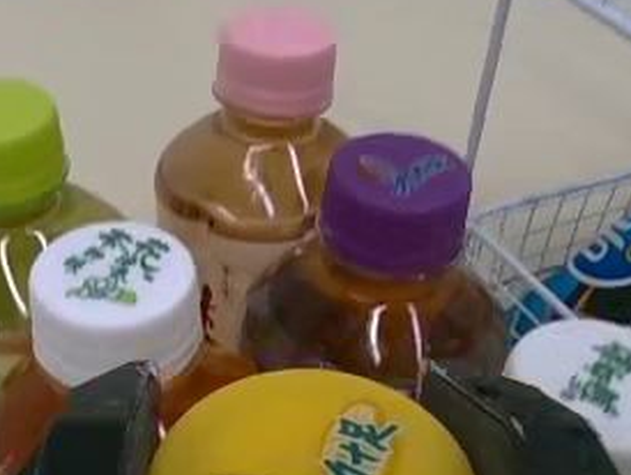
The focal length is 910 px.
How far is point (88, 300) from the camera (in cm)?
15.1
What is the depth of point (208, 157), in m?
0.243
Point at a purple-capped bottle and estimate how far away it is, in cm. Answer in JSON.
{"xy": [376, 300], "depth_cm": 18.6}
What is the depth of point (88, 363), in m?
0.152
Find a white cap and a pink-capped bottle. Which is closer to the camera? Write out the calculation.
White cap: at (113, 284), depth: about 15.4 cm
Pink-capped bottle: at (238, 181), depth: about 23.7 cm
Comparison: 15.4 < 23.7
Answer: white cap
